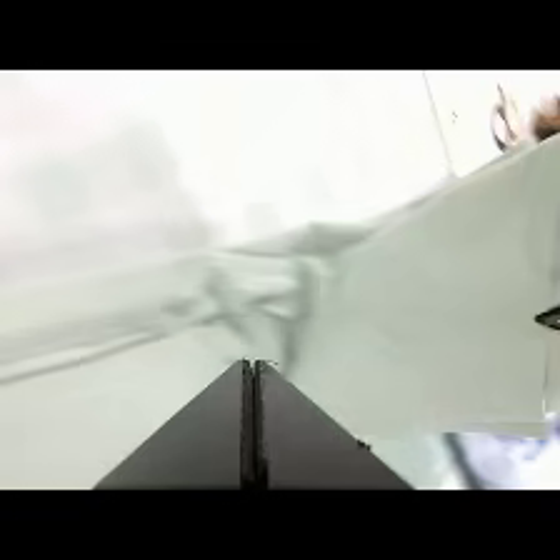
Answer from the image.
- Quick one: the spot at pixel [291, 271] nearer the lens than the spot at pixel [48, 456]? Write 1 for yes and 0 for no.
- 0
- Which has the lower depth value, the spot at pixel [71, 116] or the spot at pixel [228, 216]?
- The spot at pixel [71, 116]
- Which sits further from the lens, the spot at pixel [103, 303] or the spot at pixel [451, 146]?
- The spot at pixel [451, 146]
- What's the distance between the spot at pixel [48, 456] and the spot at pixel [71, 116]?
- 19.4 centimeters
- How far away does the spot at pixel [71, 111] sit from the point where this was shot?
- 34.1 centimeters
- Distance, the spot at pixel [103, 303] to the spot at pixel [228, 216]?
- 11.8 centimeters
